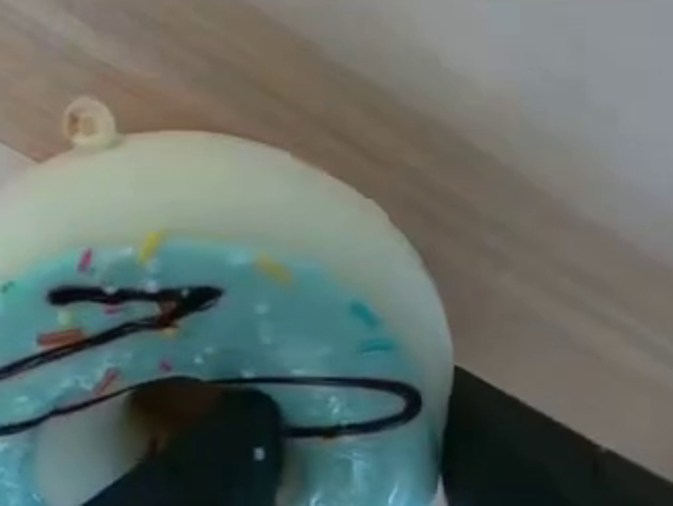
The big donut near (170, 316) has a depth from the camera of 80 mm.
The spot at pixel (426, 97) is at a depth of 98 mm.
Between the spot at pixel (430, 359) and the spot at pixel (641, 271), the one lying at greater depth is the spot at pixel (641, 271).
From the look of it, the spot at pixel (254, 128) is 97 mm from the camera.
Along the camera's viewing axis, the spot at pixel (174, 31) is 91 mm out.
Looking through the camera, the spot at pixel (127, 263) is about 77 mm away.
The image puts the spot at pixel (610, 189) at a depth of 106 mm.
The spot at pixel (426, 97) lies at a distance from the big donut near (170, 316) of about 48 mm.
